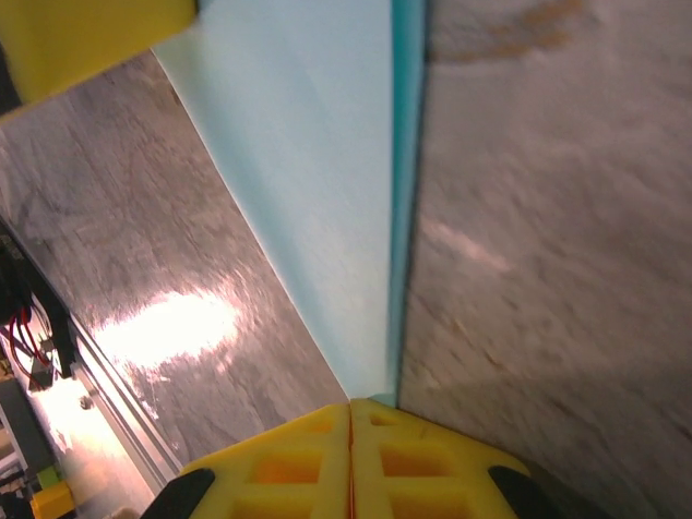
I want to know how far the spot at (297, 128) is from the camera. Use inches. 3.2 in
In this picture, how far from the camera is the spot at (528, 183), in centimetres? 5.5 cm
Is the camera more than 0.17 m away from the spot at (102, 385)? yes
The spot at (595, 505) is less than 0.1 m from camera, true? yes
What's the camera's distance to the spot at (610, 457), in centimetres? 5.8 cm
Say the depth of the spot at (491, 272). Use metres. 0.063 m
